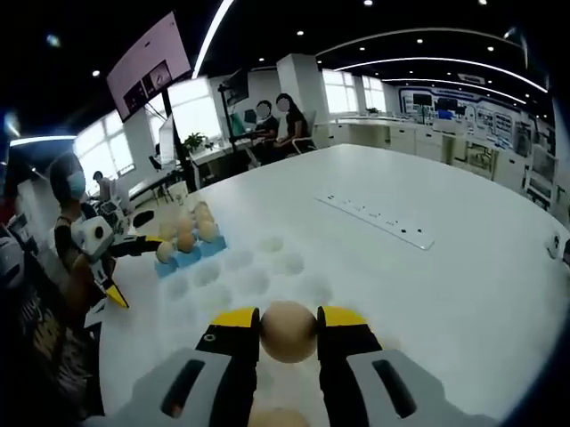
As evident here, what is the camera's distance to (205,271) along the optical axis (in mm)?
244

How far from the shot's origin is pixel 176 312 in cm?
18.6

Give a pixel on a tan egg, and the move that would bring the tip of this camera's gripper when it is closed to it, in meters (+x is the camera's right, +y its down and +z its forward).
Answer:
(289,331), offset (-0.011, 0.008, -0.034)

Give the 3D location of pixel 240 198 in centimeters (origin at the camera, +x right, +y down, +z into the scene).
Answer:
(-13.8, -6.4, 53.9)

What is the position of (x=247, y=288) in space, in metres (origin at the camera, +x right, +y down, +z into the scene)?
(-0.049, 0.081, 0.211)

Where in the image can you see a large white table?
(463, 294)

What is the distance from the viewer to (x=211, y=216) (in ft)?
1.182

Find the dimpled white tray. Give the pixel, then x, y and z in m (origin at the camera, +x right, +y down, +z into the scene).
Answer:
[252,281], at (-0.044, 0.075, 0.220)

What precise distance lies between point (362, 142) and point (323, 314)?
3.223 m

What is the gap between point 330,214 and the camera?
38.2 cm

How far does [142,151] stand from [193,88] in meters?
1.905

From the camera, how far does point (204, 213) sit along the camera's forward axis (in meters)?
0.361

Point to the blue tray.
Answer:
(191, 256)

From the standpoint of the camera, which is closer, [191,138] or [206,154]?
[206,154]

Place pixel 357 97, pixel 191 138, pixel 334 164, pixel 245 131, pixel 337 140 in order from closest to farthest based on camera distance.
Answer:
pixel 334 164 < pixel 245 131 < pixel 191 138 < pixel 337 140 < pixel 357 97

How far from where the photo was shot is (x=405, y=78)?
4.289 meters

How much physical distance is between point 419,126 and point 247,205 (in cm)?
251.7

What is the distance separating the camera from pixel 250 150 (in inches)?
85.74

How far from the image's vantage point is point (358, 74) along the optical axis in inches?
193.40

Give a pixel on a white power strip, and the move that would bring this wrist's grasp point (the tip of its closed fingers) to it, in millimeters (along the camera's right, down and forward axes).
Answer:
[378, 222], offset (159, -51, 199)

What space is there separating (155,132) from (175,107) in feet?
2.465

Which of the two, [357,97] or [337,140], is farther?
[357,97]
